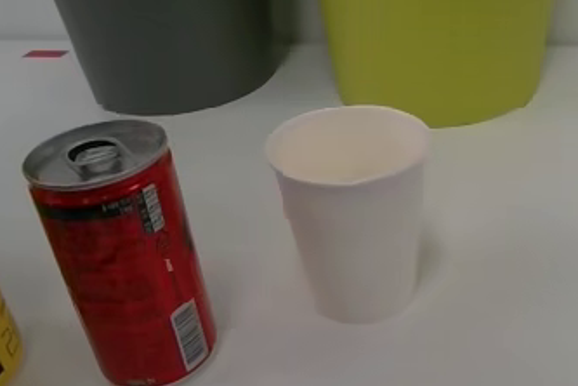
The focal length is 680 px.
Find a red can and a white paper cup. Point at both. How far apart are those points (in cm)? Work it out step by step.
Red can: pixel (124, 252), depth: about 24.7 cm
White paper cup: pixel (354, 207), depth: about 27.1 cm
Gap in the image plane: about 8.5 cm
Depth gap = 27.1 - 24.7 = 2.4 cm
Total distance = sqrt(gap in the image plane^2 + depth gap^2) = sqrt(8.5^2 + 2.4^2) = 8.8 cm
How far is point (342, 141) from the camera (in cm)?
32.2
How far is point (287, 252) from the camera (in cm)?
36.8
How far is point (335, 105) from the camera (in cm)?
52.9
